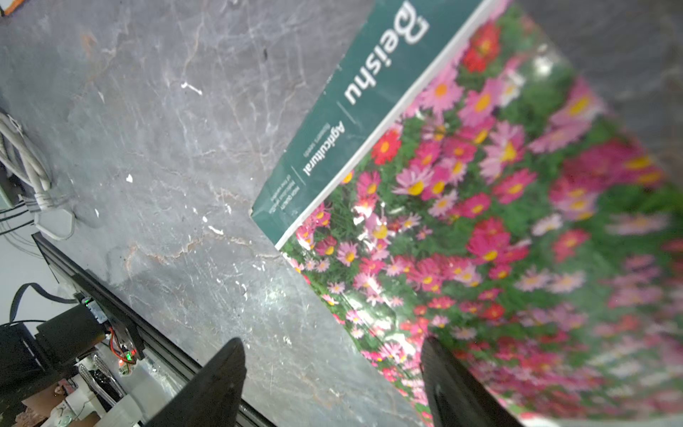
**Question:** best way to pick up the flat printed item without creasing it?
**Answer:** Grip lightly by an edge, keep it flat

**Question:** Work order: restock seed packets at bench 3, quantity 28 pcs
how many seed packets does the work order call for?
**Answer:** The work order calls for 28 pcs.

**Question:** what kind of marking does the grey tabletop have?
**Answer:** It has a marble-like pattern with pale and brownish veins.

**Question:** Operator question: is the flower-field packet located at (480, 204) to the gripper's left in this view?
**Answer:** no

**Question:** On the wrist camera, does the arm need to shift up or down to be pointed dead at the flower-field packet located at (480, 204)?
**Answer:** up

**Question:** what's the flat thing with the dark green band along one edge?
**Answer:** It looks like a glossy seed packet or printed sheet branded Beishu.

